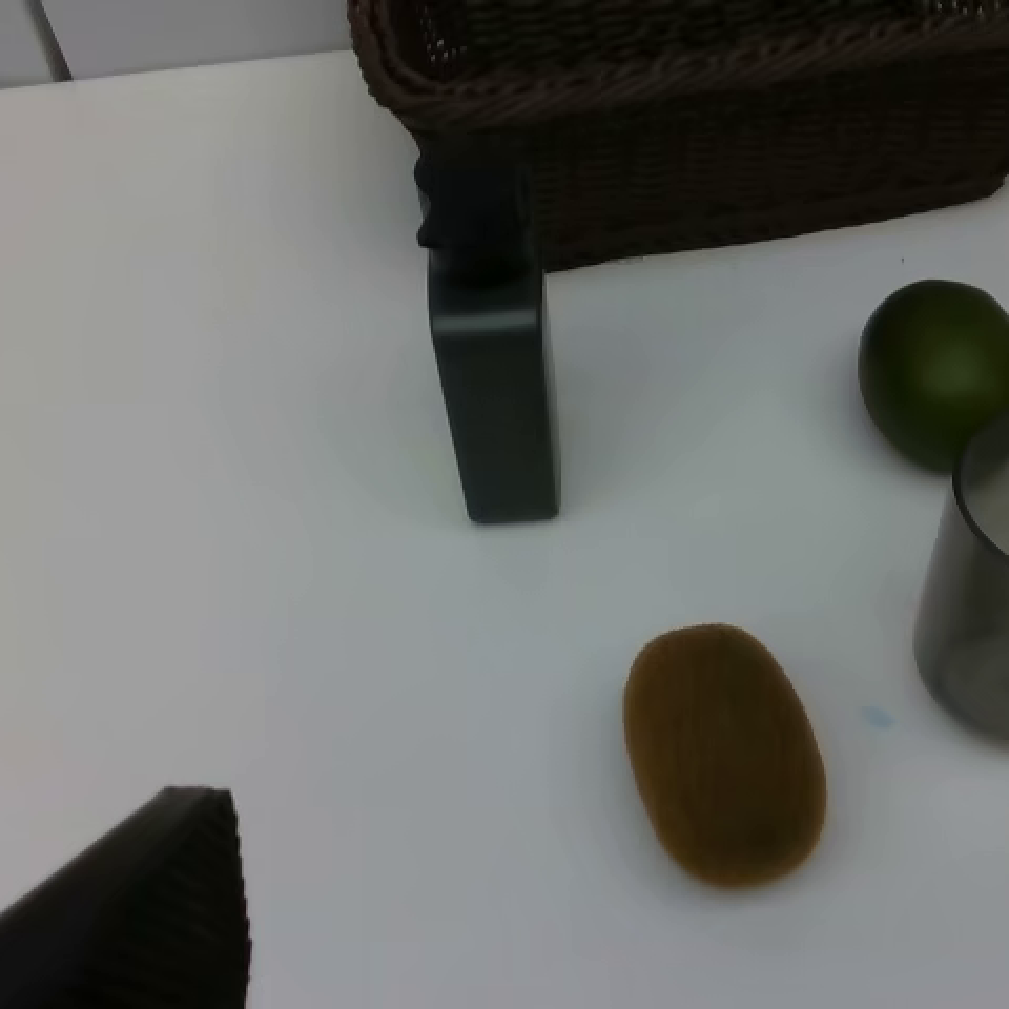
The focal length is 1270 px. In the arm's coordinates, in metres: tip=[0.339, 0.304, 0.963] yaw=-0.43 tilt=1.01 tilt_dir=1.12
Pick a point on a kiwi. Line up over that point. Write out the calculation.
Kiwi: pixel (726, 749)
Spot straight below the gripper: below the picture
Offset right in the picture ≈ 0.038 m
Offset up in the picture ≈ 0.106 m
Picture right, in the arm's axes = (cos(yaw), sin(yaw)) = (cos(-0.43), sin(-0.43)) = (0.909, -0.417)
Picture up, in the arm's axes = (-sin(yaw), cos(yaw)) = (0.417, 0.909)
Move = offset right × picture right + offset up × picture up = 0.038 × (0.909, -0.417) + 0.106 × (0.417, 0.909) = (0.079, 0.081) m
Target = tip + move = (0.339, 0.304) + (0.079, 0.081) = (0.418, 0.385) m
Length of the move = √(0.079² + 0.081²) = 0.113 m
Already lined up (within 0.02 m)? 0.113 ≥ 0.02, so no
